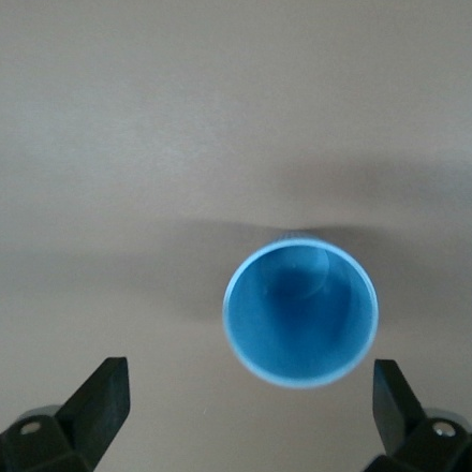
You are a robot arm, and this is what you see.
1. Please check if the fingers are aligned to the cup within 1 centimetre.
Nope.
